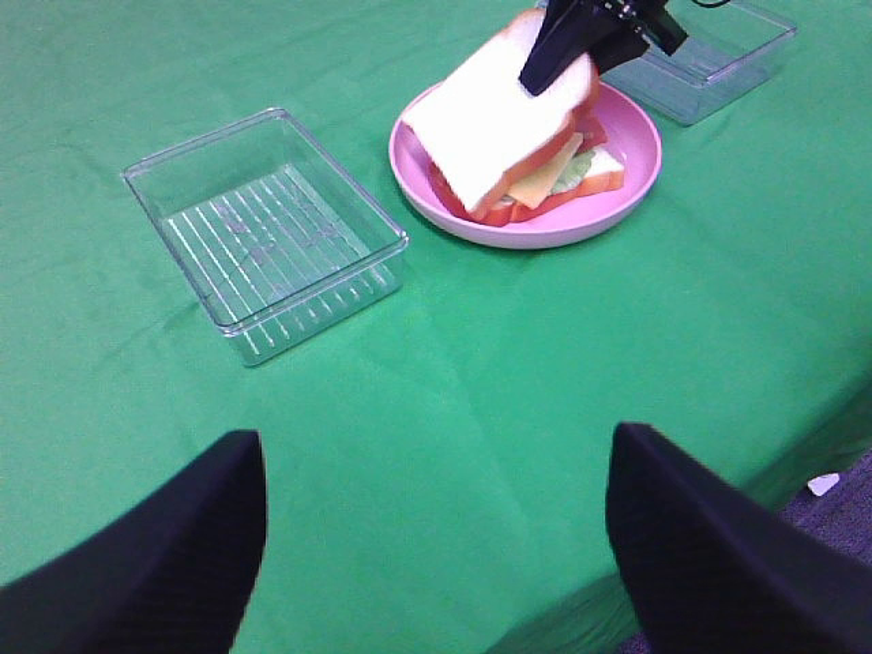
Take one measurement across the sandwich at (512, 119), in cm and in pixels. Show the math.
True span ≈ 12.8 cm
Edges: (426, 150), (597, 90)
Span in the image = √((597 - 426)² + (150 - 90)²) = 181 px
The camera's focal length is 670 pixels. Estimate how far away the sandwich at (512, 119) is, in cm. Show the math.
Distance from the camera = focal length × true span / span in the image = 670 × 12.8 / 181 = 47.4 cm
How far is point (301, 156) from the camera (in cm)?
53.6
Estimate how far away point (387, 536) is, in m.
0.359
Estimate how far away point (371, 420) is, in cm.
40.5
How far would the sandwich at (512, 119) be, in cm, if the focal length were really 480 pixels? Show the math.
Distance from the camera = focal length × true span / span in the image = 480 × 12.8 / 181 = 33.9 cm
